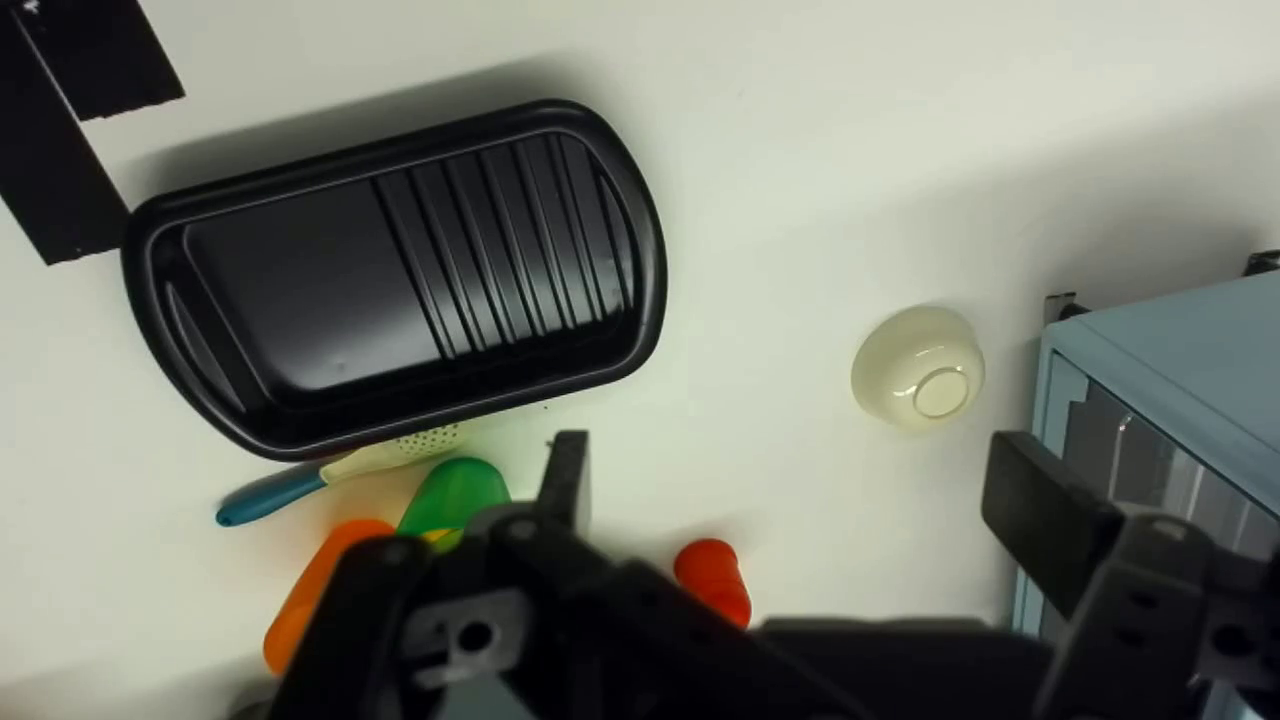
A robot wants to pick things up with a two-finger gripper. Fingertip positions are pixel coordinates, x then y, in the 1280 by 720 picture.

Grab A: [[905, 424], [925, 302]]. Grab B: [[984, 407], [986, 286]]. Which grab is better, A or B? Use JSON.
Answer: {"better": "A", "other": "slips"}

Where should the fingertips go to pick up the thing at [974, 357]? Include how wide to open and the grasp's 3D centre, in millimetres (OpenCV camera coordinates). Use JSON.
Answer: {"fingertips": [[847, 382], [982, 343]], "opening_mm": 87, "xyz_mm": [169, 0, 455]}

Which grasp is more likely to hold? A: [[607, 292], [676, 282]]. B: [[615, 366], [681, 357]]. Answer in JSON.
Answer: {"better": "A", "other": "finger_hits_object"}

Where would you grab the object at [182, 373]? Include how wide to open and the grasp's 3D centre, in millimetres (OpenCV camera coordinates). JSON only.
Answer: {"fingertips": [[368, 115], [397, 184]], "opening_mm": 34, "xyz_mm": [-125, -103, 354]}

